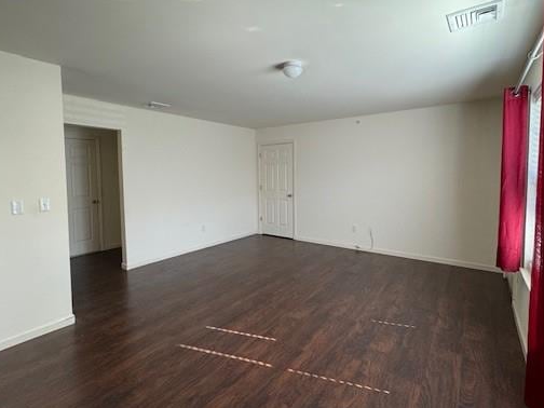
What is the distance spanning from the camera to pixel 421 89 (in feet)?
11.0

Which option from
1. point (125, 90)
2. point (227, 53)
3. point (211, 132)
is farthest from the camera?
point (211, 132)

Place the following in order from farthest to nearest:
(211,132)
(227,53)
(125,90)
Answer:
(211,132), (125,90), (227,53)

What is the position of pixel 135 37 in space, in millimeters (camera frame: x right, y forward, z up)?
(-950, 1952, 1161)

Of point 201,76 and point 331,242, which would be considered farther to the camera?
point 331,242

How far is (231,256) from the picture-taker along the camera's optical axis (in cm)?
491

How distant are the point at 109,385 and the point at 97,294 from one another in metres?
1.74

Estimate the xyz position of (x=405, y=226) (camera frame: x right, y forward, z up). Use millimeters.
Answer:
(2108, 4727, -336)

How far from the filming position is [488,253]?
413 centimetres

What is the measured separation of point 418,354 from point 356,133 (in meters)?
3.62

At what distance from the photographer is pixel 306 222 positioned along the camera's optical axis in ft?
19.1

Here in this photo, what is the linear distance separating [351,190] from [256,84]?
2.84 m

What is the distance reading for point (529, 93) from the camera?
257 cm

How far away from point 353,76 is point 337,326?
7.78 ft

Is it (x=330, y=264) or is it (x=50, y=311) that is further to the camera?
(x=330, y=264)

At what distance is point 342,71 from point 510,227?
6.87 ft

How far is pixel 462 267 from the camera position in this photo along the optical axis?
4.31 m

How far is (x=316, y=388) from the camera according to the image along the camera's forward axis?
1979mm

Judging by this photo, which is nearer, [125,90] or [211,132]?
[125,90]

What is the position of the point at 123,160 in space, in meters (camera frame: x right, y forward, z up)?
(-2.10, 4.07, 0.63)

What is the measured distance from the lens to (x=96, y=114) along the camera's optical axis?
3717 mm

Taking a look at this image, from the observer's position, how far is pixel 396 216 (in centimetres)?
479

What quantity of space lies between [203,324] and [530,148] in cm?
328
